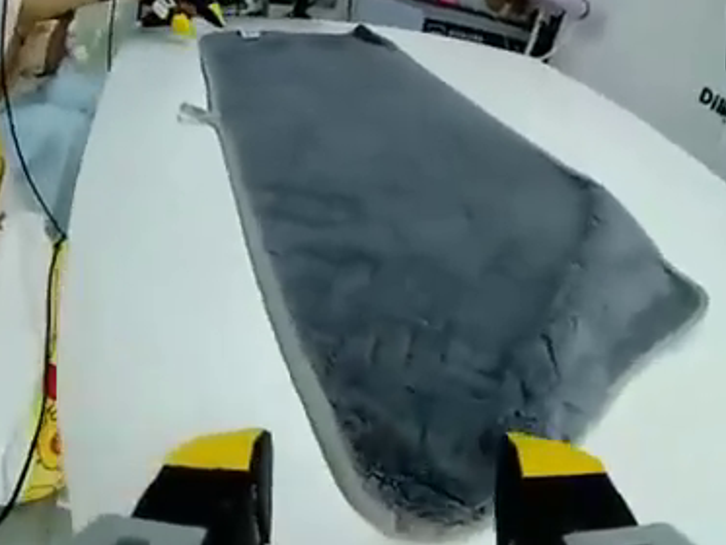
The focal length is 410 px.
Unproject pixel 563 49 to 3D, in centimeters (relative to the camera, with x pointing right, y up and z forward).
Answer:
(139.8, 154.6, 231.5)

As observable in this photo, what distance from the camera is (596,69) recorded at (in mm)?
2192

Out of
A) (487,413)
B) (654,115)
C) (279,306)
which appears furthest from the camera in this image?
(654,115)

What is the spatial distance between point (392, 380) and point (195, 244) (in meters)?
0.130

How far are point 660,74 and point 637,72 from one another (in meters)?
0.169

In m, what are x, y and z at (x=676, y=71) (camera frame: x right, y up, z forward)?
(1.943, 1.217, 1.764)

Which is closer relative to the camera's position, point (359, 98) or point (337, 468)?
point (337, 468)

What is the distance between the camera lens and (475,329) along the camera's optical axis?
209 millimetres

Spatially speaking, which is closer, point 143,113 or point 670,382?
point 670,382

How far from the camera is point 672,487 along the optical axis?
148 mm

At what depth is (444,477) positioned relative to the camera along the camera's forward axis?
145 mm

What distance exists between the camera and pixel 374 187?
284mm

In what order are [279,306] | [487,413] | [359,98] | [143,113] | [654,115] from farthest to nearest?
[654,115] > [359,98] > [143,113] > [279,306] > [487,413]

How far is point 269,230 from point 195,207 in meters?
0.054

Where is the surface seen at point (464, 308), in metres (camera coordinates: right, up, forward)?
(0.055, -0.020, 0.218)

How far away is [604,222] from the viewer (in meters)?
0.299

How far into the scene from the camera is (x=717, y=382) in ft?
0.685

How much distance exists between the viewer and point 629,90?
207.4cm

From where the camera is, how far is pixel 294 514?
0.129 meters

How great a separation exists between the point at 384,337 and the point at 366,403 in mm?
38

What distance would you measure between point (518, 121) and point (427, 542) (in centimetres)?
52.5

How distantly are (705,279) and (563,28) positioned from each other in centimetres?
278.0

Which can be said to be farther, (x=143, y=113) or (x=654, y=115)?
(x=654, y=115)
